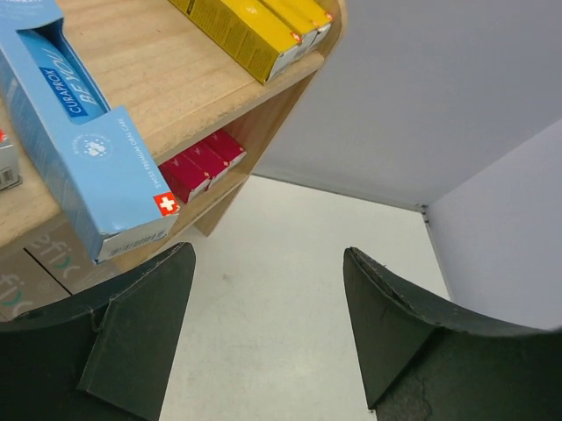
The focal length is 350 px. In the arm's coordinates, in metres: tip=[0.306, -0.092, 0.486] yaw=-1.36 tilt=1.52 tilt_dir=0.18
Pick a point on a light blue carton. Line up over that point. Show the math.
Light blue carton: at (89, 153)
Going straight down, the gripper lands at: (128, 396)
Error right in the image ≈ -0.082 m
Error up in the image ≈ 0.034 m
Image right, in the arm's axes = (cos(yaw), sin(yaw)) = (cos(-1.36), sin(-1.36)) = (0.209, -0.978)
Image up, in the arm's axes = (-sin(yaw), cos(yaw)) = (0.978, 0.209)
Move = error right × image right + error up × image up = -0.082 × (0.209, -0.978) + 0.034 × (0.978, 0.209) = (0.016, 0.087) m
New position = tip + move = (0.306, -0.092) + (0.016, 0.087) = (0.322, -0.005) m
Length of the move = √(0.016² + 0.087²) = 0.088 m
Lined up before the move (within 0.02 m)? 0.088 ≥ 0.02, so no
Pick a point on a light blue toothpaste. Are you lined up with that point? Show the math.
Light blue toothpaste: at (82, 109)
Going straight down, the gripper lands at: (128, 396)
Error right in the image ≈ -0.092 m
Error up in the image ≈ 0.061 m
Image right, in the arm's axes = (cos(yaw), sin(yaw)) = (cos(-1.36), sin(-1.36)) = (0.209, -0.978)
Image up, in the arm's axes = (-sin(yaw), cos(yaw)) = (0.978, 0.209)
Move = error right × image right + error up × image up = -0.092 × (0.209, -0.978) + 0.061 × (0.978, 0.209) = (0.040, 0.103) m
New position = tip + move = (0.306, -0.092) + (0.040, 0.103) = (0.346, 0.011) m
Length of the move = √(0.040² + 0.103²) = 0.110 m
Lined up (within 0.02 m)? 0.110 ≥ 0.02, so no
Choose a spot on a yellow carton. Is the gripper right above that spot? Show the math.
Yellow carton: at (242, 26)
Going straight down, the gripper lands at: (128, 396)
Error right in the image ≈ -0.024 m, ignoring height (the point only appears right of the landing spot because of the viewpoint)
Error up in the image ≈ 0.193 m
Image right, in the arm's axes = (cos(yaw), sin(yaw)) = (cos(-1.36), sin(-1.36)) = (0.209, -0.978)
Image up, in the arm's axes = (-sin(yaw), cos(yaw)) = (0.978, 0.209)
Move = error right × image right + error up × image up = -0.024 × (0.209, -0.978) + 0.193 × (0.978, 0.209) = (0.184, 0.064) m
New position = tip + move = (0.306, -0.092) + (0.184, 0.064) = (0.490, -0.028) m
Length of the move = √(0.184² + 0.064²) = 0.195 m
Lined up (within 0.02 m)? 0.195 ≥ 0.02, so no
